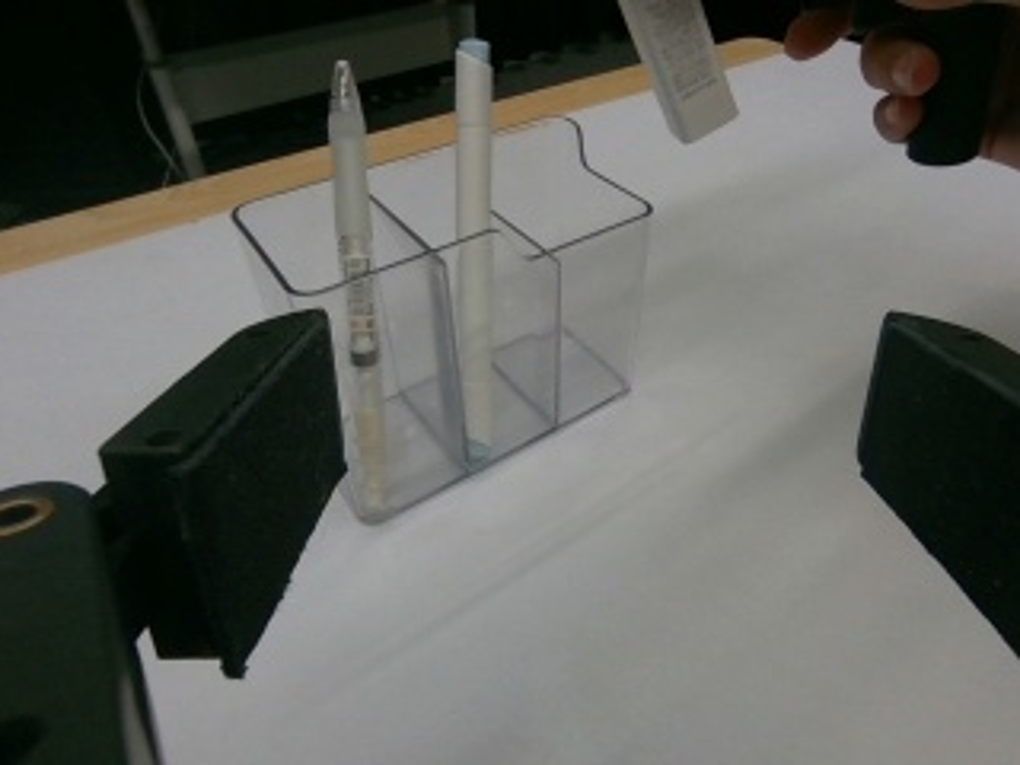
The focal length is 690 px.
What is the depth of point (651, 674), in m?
0.207
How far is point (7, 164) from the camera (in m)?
1.604
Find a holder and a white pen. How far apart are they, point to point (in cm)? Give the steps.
Holder: pixel (562, 294), depth ≈ 23.5 cm
White pen: pixel (345, 132), depth ≈ 21.9 cm
Gap across the image ≈ 8.5 cm
Depth gap = 23.5 - 21.9 = 1.6 cm
Distance = sqrt(gap across the image^2 + depth gap^2) = sqrt(8.5^2 + 1.6^2) = 8.6 cm
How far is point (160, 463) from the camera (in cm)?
6.5
